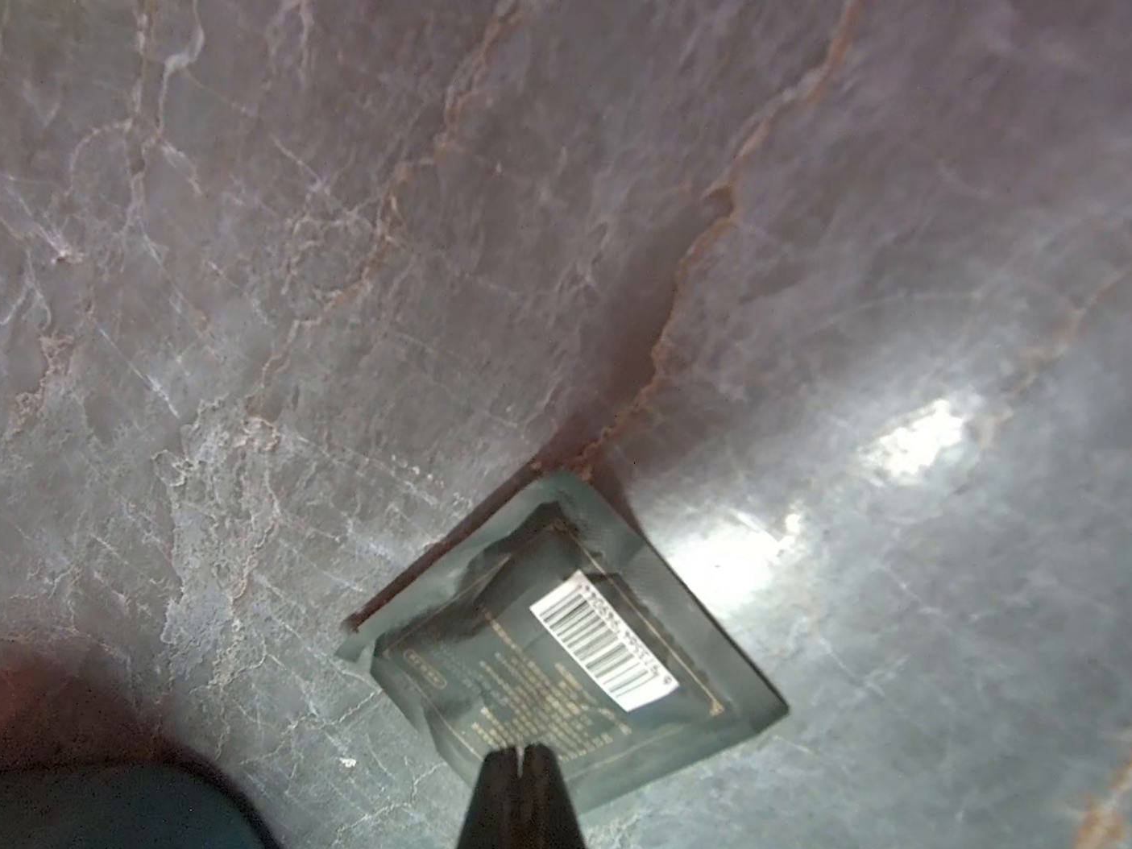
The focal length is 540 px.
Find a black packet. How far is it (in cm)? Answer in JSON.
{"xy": [488, 682], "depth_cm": 14.7}
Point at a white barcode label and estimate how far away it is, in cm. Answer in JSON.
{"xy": [574, 612], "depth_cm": 12.9}
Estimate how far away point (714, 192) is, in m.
0.095
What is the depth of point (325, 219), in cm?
11.7
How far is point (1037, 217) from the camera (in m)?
0.084
